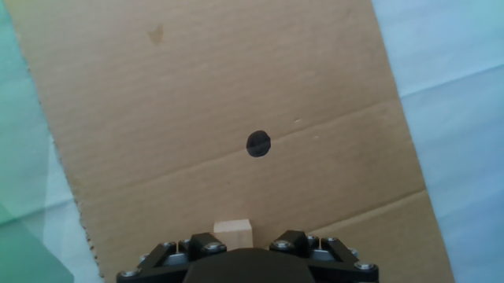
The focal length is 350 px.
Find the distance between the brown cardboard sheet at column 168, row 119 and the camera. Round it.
About 29 centimeters from the camera.
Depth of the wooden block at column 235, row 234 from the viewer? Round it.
I'd say 28 centimeters.
